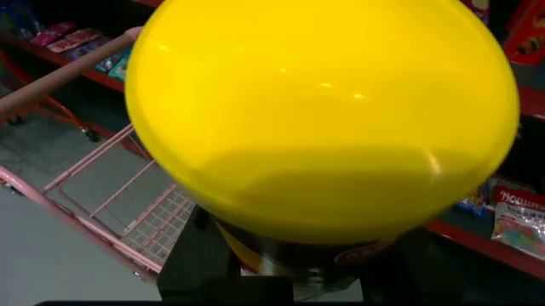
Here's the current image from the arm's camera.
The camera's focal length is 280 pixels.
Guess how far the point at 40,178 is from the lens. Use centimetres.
Around 154.8 centimetres
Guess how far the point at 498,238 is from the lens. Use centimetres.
Around 70.2 centimetres
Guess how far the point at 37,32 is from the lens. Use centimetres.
Around 140.2 centimetres
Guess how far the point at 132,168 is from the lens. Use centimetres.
Around 152.2 centimetres
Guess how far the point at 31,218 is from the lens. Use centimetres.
Around 139.9 centimetres
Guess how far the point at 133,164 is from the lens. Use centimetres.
Around 154.0 centimetres
